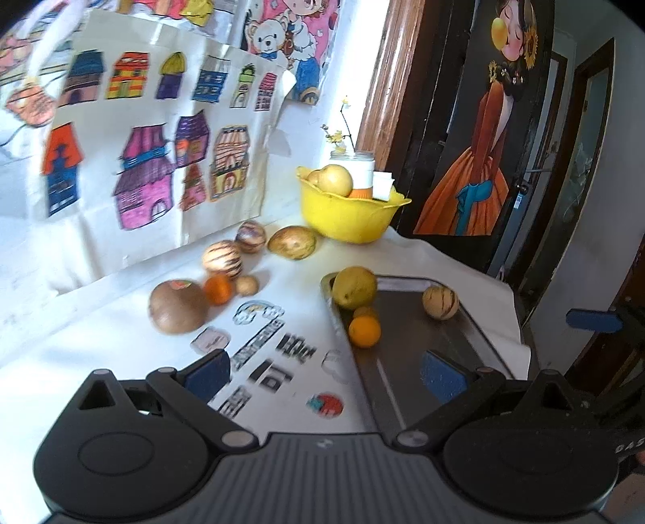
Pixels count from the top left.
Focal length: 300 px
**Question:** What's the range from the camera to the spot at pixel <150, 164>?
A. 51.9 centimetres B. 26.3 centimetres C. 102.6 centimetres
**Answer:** B

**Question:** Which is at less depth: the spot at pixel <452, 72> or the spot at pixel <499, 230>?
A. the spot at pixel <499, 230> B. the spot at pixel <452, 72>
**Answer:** B

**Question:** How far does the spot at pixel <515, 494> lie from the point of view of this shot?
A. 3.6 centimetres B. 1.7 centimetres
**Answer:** A

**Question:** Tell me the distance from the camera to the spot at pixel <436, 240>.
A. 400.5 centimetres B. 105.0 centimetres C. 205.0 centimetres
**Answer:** B

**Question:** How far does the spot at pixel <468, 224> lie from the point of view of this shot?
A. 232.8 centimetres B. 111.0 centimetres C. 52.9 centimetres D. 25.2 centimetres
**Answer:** B

